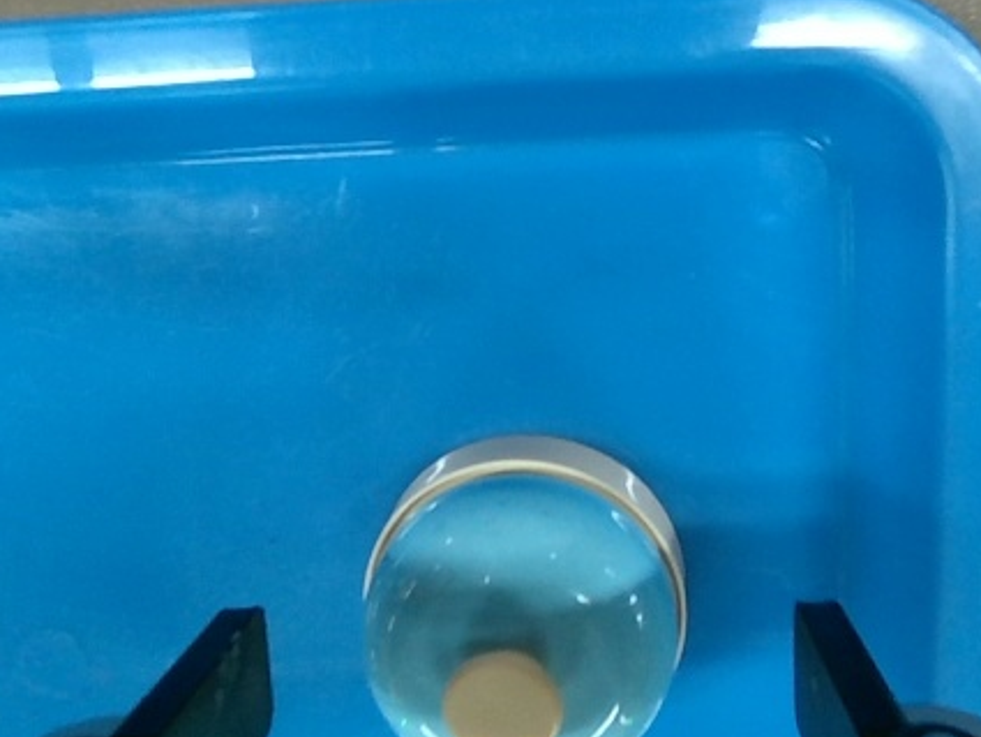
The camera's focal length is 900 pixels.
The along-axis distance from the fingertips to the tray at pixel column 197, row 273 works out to 0.022 m.
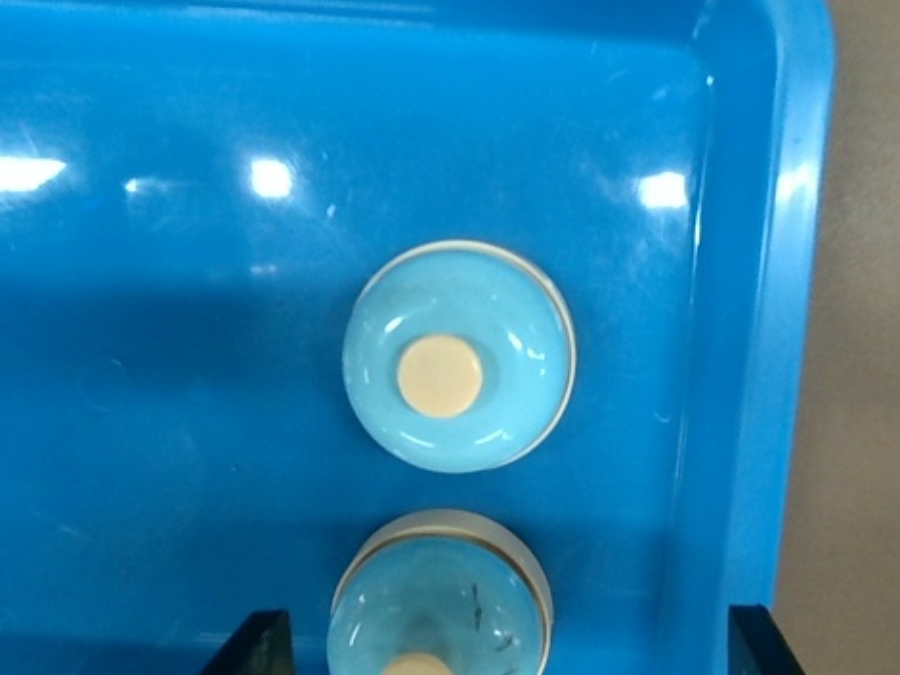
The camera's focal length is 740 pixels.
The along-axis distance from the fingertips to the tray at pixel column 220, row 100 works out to 0.061 m.
